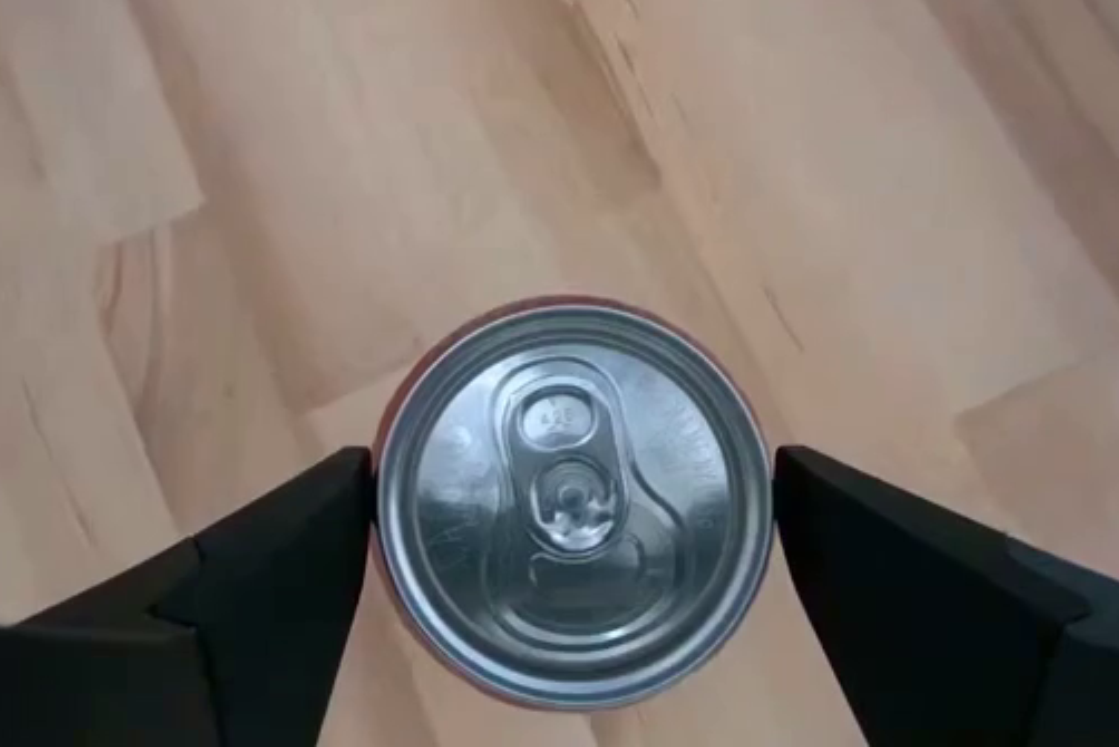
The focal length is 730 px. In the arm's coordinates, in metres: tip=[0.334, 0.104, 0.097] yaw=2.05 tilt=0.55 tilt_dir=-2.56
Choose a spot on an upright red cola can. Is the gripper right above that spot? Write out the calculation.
Upright red cola can: at (576, 502)
Spot straight below the gripper: (584, 471)
Error right in the picture ≈ -0.001 m
Error up in the picture ≈ -0.005 m
Picture right, in the arm's axes = (cos(yaw), sin(yaw)) = (cos(2.05), sin(2.05)) = (-0.461, 0.887)
Picture up, in the arm's axes = (-sin(yaw), cos(yaw)) = (-0.887, -0.461)
Move = error right × picture right + error up × picture up = -0.001 × (-0.461, 0.887) + (-0.005) × (-0.887, -0.461) = (0.005, 0.001) m
New position = tip + move = (0.334, 0.104) + (0.005, 0.001) = (0.339, 0.105) m
Distance to move = √(0.005² + 0.001²) = 0.005 m
Lined up (within 0.02 m)? 0.005 < 0.02, so yes
